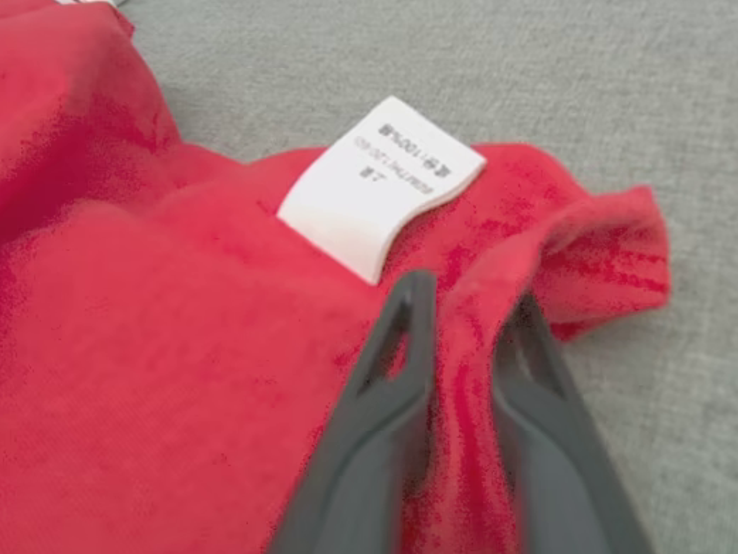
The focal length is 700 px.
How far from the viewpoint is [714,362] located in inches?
4.06

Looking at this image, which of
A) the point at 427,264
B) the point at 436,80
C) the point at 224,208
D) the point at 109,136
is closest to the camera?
the point at 427,264

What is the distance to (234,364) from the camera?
0.348 feet

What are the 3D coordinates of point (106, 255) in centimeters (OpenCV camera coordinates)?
(-4.3, -0.4, 11.9)

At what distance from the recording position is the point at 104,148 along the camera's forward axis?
0.150 meters

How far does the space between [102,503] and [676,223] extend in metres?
0.104

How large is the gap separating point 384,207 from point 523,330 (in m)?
0.036

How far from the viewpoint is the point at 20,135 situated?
0.134 meters

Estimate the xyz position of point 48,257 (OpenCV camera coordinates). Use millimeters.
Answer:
(-52, -3, 120)

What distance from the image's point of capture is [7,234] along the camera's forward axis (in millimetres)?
125

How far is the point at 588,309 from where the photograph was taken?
10.5cm

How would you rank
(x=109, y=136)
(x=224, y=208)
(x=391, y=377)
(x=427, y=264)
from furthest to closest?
1. (x=109, y=136)
2. (x=224, y=208)
3. (x=427, y=264)
4. (x=391, y=377)

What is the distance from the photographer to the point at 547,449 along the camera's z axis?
69 millimetres

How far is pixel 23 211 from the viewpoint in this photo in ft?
0.423

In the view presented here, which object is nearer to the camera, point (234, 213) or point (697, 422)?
point (697, 422)

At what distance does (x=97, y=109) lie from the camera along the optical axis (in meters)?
0.153

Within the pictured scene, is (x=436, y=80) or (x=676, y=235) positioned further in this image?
(x=436, y=80)

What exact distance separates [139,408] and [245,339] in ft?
0.057

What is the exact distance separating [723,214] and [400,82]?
0.098 meters

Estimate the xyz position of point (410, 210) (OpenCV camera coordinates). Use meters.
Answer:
(0.006, -0.011, 0.112)

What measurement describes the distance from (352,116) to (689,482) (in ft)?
0.410

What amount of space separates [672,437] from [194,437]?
2.72 inches
